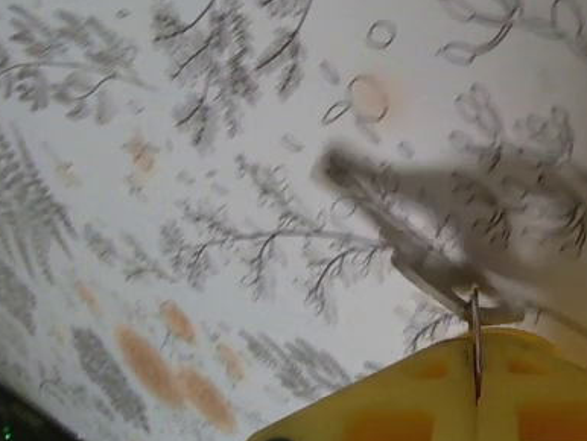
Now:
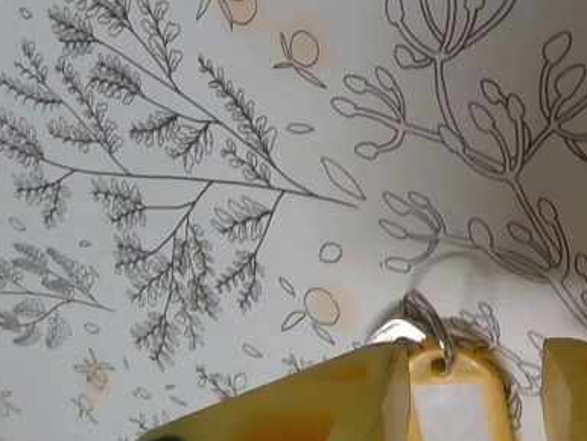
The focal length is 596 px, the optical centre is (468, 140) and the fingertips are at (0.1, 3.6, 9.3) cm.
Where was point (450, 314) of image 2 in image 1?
[516, 118]
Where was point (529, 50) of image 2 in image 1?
out of view
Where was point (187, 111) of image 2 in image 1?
out of view
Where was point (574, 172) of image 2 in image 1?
out of view
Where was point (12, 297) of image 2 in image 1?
[62, 68]
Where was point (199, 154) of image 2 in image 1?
out of view
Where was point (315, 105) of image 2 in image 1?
out of view
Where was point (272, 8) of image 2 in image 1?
out of view
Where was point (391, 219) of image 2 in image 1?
out of view
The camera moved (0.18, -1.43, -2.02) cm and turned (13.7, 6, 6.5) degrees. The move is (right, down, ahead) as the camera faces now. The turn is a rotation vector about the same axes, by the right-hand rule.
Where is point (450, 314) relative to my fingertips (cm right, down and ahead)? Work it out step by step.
Match in image 1: (516, 118)
Lens distortion: small
Without the rotation = (516, 118) rotated by (-13.7, -6, -6.5) degrees = (459, 260)
Parallax in y = 260 - 314 = -54 px
Pixels from centre = 260 - 140 = 120 px
Depth = (focal length * move down - pixels from centre * move ahead) / parallax = (596 * (-1.43) - 120 * (-2.02)) / (-54) = (-852.28 - (-242.4)) / (-54) = -609.88 / (-54) = 11.3 cm
Right of the camera = (x - centre x) * depth / focal length = (450 - 468) * 11.3 / 596 = -0.3 cm
Down from the camera = (y - centre y) * depth / focal length = (314 - 140) * 11.3 / 596 = 3.3 cm
Offset = (right, down, depth) - fingertips = (-0.3, 3.3, 11.3) - (0.1, 3.6, 9.3) = (-0.4, -0.3, 2.0) cm
Between the fingers? no
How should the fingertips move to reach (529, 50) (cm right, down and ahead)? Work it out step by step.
Match in image 1: out of view, so can't triangulate
Depth ~ 9.4 cm
Right of the camera = (x - centre x) * depth / focal length = (529 - 468) * 9.4 / 596 = 1.0 cm
Down from the camera = (y - centre y) * depth / focal length = (50 - 140) * 9.4 / 596 = -1.4 cm
Offset = (right, down, depth) - fingertips = (1.0, -1.4, 9.4) - (0.1, 3.6, 9.3) = (0.9, -5.0, 0.1) cm
Between the fingers? no
